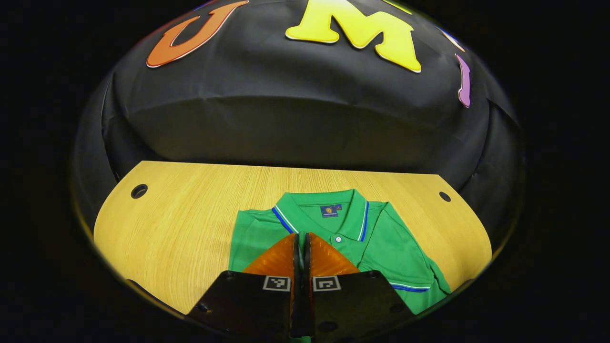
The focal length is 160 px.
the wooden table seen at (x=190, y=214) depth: 0.185 m
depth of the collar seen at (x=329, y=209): 0.239 m
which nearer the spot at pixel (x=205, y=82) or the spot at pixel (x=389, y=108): The spot at pixel (x=205, y=82)
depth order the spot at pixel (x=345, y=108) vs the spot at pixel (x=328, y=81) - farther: The spot at pixel (x=345, y=108)
